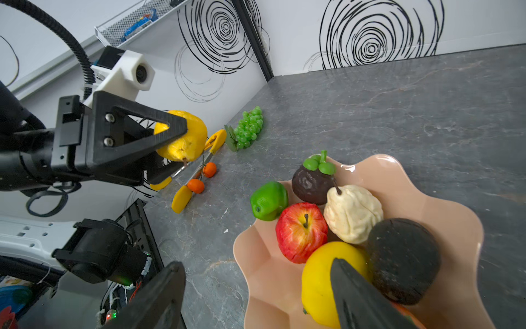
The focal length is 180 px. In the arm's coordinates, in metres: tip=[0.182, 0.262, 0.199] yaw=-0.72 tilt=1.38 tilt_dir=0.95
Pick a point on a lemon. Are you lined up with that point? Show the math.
Lemon: at (318, 279)
Where the gripper would land if lowered vertically: below the picture
Offset right in the picture ≈ 0.008 m
Offset up in the picture ≈ 0.035 m
Picture right, in the arm's axes = (cos(yaw), sin(yaw)) = (cos(-0.72), sin(-0.72)) = (0.752, -0.659)
Picture up, in the arm's axes = (-sin(yaw), cos(yaw)) = (0.659, 0.752)
Move = offset right * picture right + offset up * picture up = 0.008 * (0.752, -0.659) + 0.035 * (0.659, 0.752) = (0.029, 0.021) m
Target = tip + move = (0.182, 0.262) + (0.029, 0.021) = (0.211, 0.283) m
Length of the move = sqrt(0.029^2 + 0.021^2) = 0.036 m
Lined up (within 0.02 m)? 0.036 >= 0.02, so no
